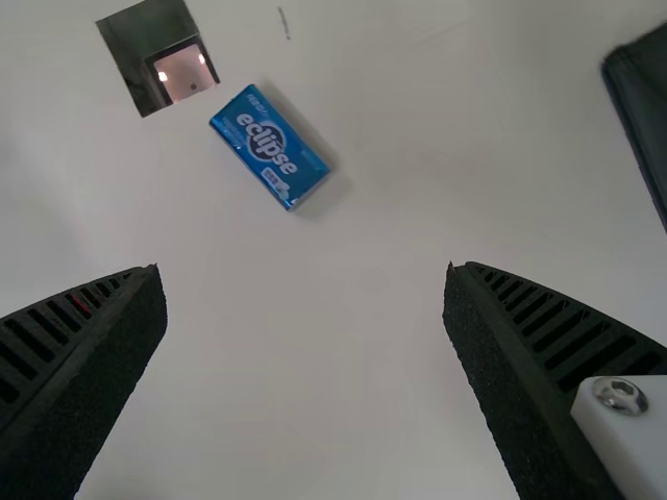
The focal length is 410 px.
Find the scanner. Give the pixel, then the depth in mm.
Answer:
[182, 72], 266 mm

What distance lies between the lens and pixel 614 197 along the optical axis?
0.925ft

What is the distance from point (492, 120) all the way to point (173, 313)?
0.826ft

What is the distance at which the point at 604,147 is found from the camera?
279mm

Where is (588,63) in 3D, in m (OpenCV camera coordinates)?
(0.172, -0.126, 0.274)

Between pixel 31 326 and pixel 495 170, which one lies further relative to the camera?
pixel 495 170

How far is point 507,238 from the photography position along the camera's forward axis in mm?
281

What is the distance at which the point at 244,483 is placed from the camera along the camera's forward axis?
28.7 centimetres

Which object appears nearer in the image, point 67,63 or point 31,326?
point 31,326

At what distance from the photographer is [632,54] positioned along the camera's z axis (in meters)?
0.248

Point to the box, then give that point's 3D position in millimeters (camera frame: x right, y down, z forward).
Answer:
[269,148], at (-41, -63, 255)

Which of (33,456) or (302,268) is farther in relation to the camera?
(302,268)

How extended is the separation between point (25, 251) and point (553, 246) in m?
0.359

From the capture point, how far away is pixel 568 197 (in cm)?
28.1

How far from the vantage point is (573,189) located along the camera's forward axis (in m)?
0.280

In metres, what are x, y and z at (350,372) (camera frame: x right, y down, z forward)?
(0.011, 0.085, 0.284)

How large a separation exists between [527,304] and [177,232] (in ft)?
0.776

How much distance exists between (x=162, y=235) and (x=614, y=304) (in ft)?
1.045

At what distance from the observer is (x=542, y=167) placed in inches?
10.96
